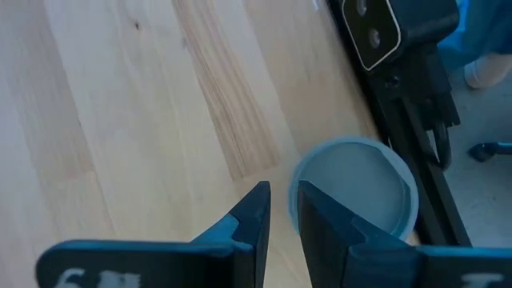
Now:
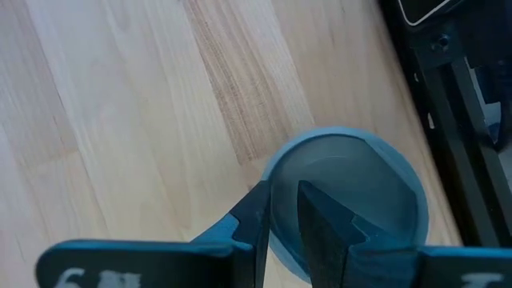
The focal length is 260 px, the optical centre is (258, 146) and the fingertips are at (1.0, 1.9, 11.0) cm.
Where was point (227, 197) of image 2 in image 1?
[222, 209]
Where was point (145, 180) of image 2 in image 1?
[151, 195]
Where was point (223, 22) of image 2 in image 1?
[220, 63]
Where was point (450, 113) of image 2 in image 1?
[403, 137]
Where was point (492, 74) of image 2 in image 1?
[424, 110]
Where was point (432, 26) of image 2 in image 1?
[383, 71]
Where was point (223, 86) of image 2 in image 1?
[219, 114]
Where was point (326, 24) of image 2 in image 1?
[303, 67]
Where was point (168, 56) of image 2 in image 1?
[174, 90]
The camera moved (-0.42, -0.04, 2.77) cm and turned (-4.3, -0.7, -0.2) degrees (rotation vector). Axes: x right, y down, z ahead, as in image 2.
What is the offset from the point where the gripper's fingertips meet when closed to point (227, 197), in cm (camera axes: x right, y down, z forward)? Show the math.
Match in image 1: (222, 209)
Lens distortion: small
Without the rotation = (222, 209) rotated by (4.3, 0.7, 0.2) degrees = (226, 188)
Parallax in y = 188 - 197 = -9 px, too small to triangulate
Estimated depth: about 14.9 cm
Right of the camera = (x - centre x) * depth / focal length = (227 - 258) * 14.9 / 260 = -1.8 cm
Down from the camera = (y - centre y) * depth / focal length = (197 - 146) * 14.9 / 260 = 2.9 cm
Offset = (right, down, depth) - fingertips = (-1.8, 2.9, 14.9) - (1.0, 1.9, 11.0) = (-2.8, 1.0, 3.9) cm
Is that point where the fingertips would close? no
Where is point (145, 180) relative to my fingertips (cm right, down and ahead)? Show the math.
Match in image 1: (151, 195)
Lens distortion: small
Without the rotation = (151, 195) rotated by (4.3, 0.7, 0.2) degrees = (156, 174)
Parallax in x = 156 - 145 = 11 px
Pixels from centre = 156 - 258 = -102 px
Depth = (focal length * move right - pixels from centre * move ahead) / parallax = (260 * (-0.42) - (-102) * 2.77) / 11 = (-109.2 - (-282.54)) / 11 = 173.34 / 11 = 15.8 cm
Right of the camera = (x - centre x) * depth / focal length = (145 - 258) * 15.8 / 260 = -6.9 cm
Down from the camera = (y - centre y) * depth / focal length = (180 - 146) * 15.8 / 260 = 2.1 cm
Offset = (right, down, depth) - fingertips = (-6.9, 2.1, 15.8) - (1.0, 1.9, 11.0) = (-7.9, 0.2, 4.8) cm
Is that point where the fingertips would close? no
